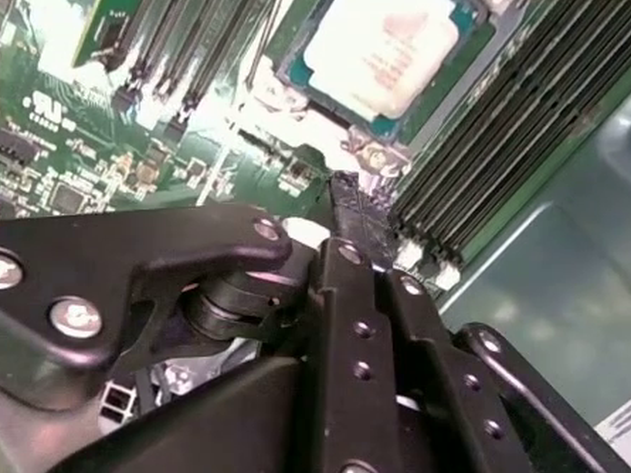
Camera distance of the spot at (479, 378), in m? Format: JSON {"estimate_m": 0.10}
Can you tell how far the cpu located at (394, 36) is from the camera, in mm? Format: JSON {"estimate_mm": 195}
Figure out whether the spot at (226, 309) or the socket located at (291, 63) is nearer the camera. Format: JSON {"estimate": "spot at (226, 309)"}
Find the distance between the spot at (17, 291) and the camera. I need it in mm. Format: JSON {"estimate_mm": 68}
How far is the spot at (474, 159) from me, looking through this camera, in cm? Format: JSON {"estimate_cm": 22}
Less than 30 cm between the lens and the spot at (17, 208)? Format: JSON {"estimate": true}
